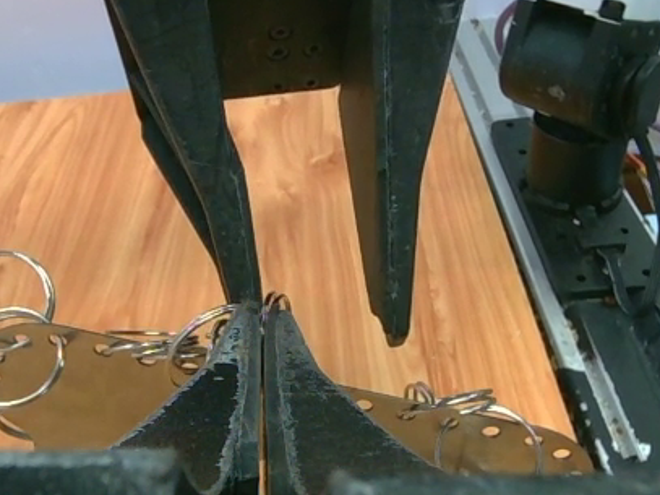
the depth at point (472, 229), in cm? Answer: 50.3 cm
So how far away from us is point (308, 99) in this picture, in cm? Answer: 65.5 cm
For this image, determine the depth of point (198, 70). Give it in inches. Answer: 5.5 in
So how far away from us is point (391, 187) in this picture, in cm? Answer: 15.8 cm
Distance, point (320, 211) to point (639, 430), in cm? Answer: 25.8 cm
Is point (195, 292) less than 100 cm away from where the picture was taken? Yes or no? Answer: yes
